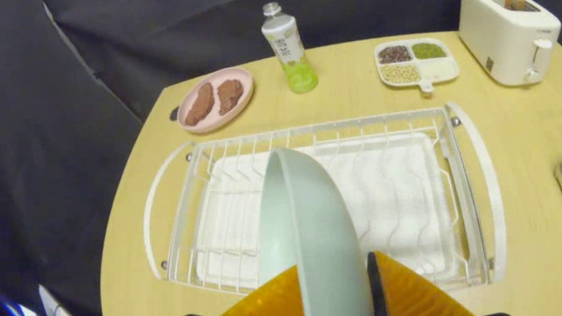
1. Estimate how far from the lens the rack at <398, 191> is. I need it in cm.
Around 34.2 cm.
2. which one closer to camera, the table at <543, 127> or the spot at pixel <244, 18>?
The table at <543, 127>.
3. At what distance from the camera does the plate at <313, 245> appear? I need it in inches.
Around 3.6 in.
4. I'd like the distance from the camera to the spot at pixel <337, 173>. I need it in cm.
Around 39.7 cm.
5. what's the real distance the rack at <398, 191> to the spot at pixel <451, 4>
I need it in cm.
Around 60.5 cm.
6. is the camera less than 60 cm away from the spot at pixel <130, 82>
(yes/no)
No.
